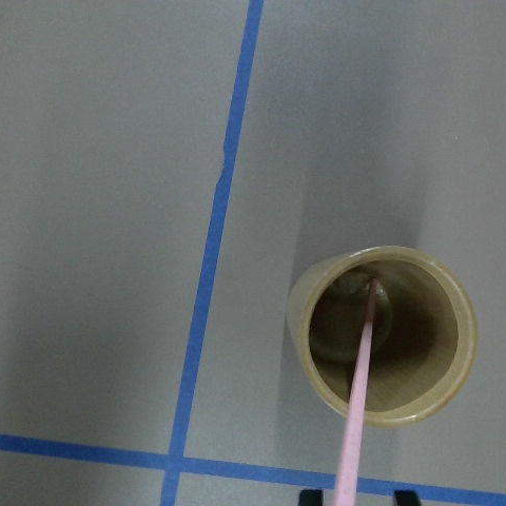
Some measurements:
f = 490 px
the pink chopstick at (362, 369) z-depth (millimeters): 234
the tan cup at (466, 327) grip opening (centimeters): 8.2
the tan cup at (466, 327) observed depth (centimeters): 22.5
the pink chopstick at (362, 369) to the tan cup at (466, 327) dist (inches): 2.1
